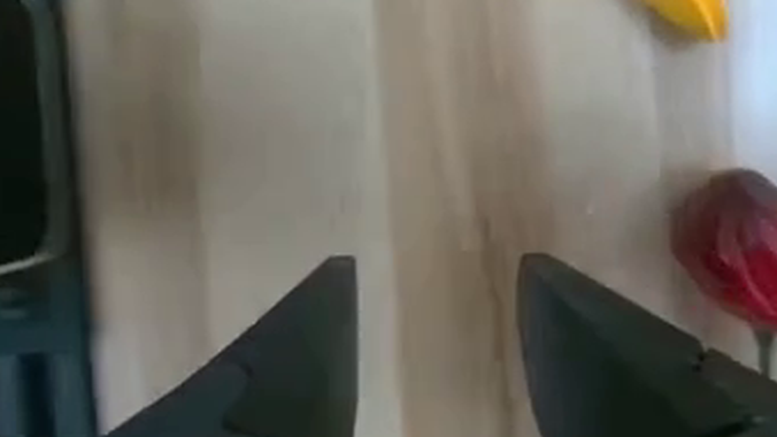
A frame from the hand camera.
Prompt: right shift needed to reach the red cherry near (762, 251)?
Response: Yes.

